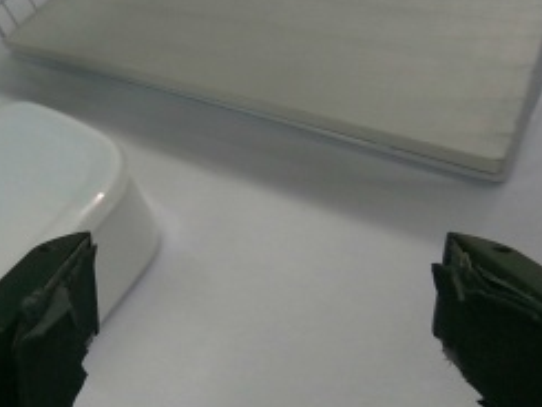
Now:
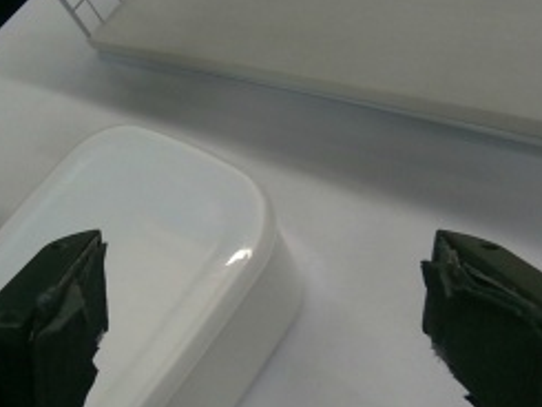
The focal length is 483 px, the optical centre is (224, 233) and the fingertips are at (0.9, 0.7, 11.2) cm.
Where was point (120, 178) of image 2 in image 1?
[10, 142]
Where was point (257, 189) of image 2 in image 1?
[115, 149]
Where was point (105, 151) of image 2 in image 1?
[1, 123]
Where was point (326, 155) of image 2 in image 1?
[191, 143]
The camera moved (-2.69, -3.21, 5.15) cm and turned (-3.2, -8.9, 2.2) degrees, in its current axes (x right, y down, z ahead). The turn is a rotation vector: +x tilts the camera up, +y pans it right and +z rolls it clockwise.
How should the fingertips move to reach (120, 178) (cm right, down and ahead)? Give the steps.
In image 1: (10, 142)
Lens distortion: small
With the camera's turn undone = (10, 142) rotated by (3.2, 8.9, -2.2) degrees = (89, 126)
Shift in y = 126 - 178 = -52 px
Pixels from centre = 126 - 233 = -107 px
Depth = (focal length · move down - pixels from centre · move ahead) / shift = (483 · (-3.21) - (-107) · 5.15) / (-52) = (-1550.43 - (-551.05)) / (-52) = -999.38 / (-52) = 19.2 cm
Right of the camera = (x - centre x) · depth / focal length = (120 - 224) · 19.2 / 483 = -4.1 cm
Down from the camera = (y - centre y) · depth / focal length = (178 - 233) · 19.2 / 483 = -2.2 cm
Offset = (right, down, depth) - fingertips = (-4.1, -2.2, 19.2) - (0.9, 0.7, 11.2) = (-5.0, -2.9, 8.0) cm
Would closing now pinch that exact spot? no
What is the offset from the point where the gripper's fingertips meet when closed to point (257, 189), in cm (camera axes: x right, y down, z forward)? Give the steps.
In image 1: (115, 149)
Lens distortion: small
With the camera's turn undone = (115, 149) rotated by (3.2, 8.9, -2.2) degrees = (187, 126)
Shift in x = 187 - 257 = -70 px
Pixels from centre = 187 - 224 = -37 px
Depth = (focal length · move right - pixels from centre · move ahead) / shift = (483 · (-2.69) - (-37) · 5.15) / (-70) = (-1299.27 - (-190.55)) / (-70) = -1108.72 / (-70) = 15.8 cm
Right of the camera = (x - centre x) · depth / focal length = (257 - 224) · 15.8 / 483 = 1.1 cm
Down from the camera = (y - centre y) · depth / focal length = (189 - 233) · 15.8 / 483 = -1.4 cm
Offset = (right, down, depth) - fingertips = (1.1, -1.4, 15.8) - (0.9, 0.7, 11.2) = (0.2, -2.1, 4.6) cm
Would closing now pinch that exact spot? no
